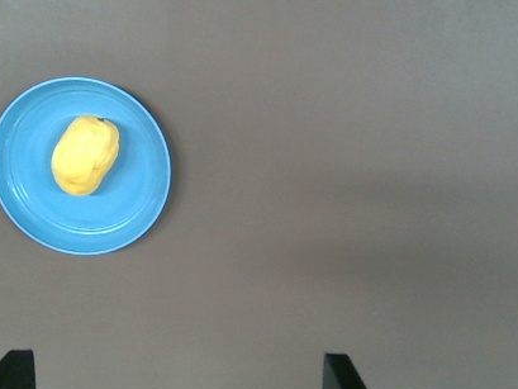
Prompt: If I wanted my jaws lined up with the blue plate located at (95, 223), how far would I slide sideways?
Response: Left by 13 centimetres

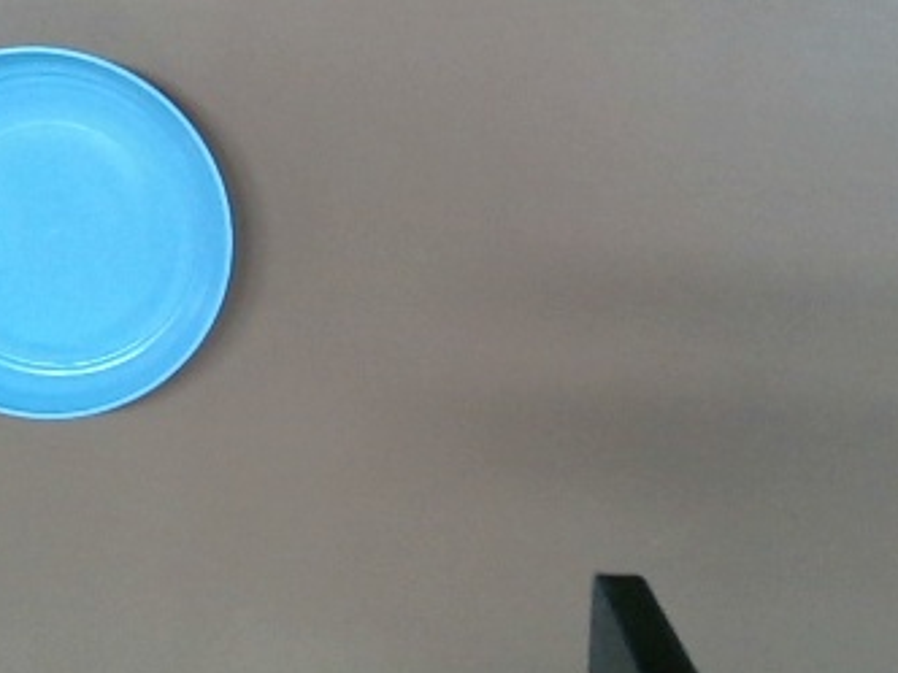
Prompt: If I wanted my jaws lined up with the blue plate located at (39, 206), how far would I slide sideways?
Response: Left by 16 centimetres

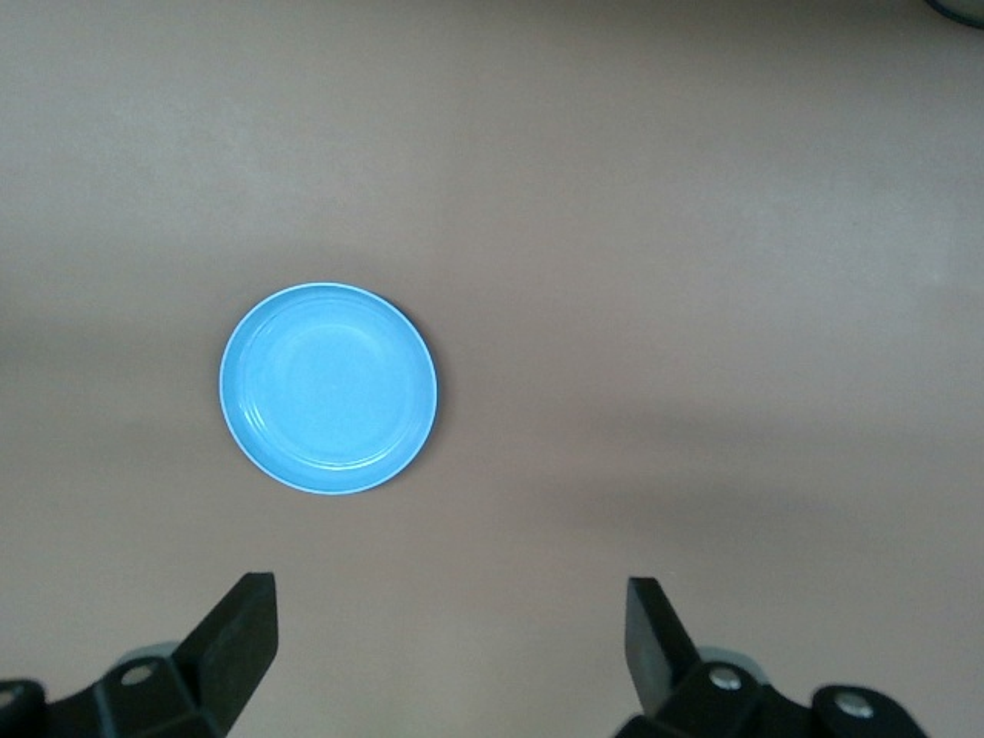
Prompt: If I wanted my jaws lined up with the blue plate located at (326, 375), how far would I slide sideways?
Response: Left by 15 centimetres

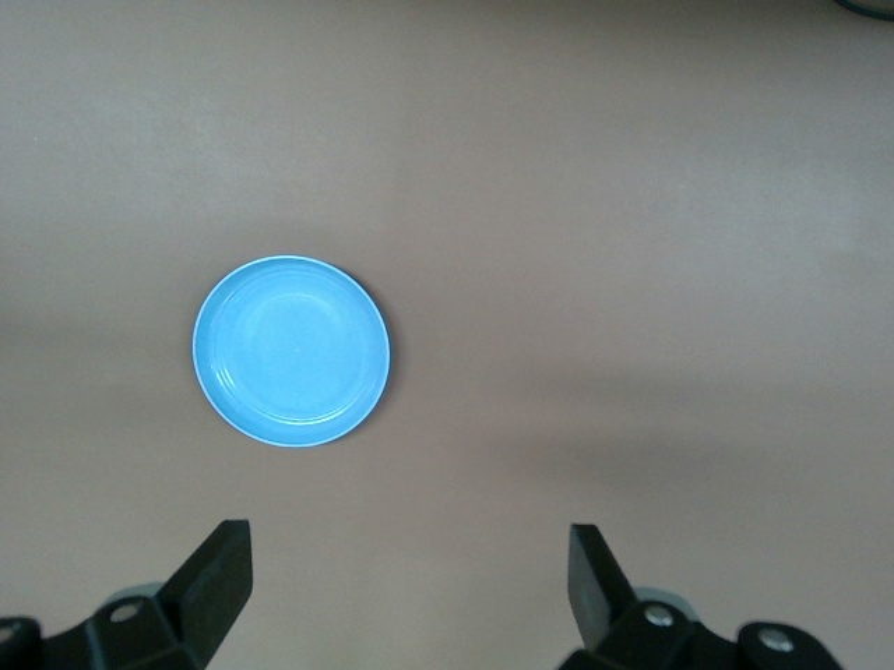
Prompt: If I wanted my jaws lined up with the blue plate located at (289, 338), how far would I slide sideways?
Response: Left by 15 centimetres

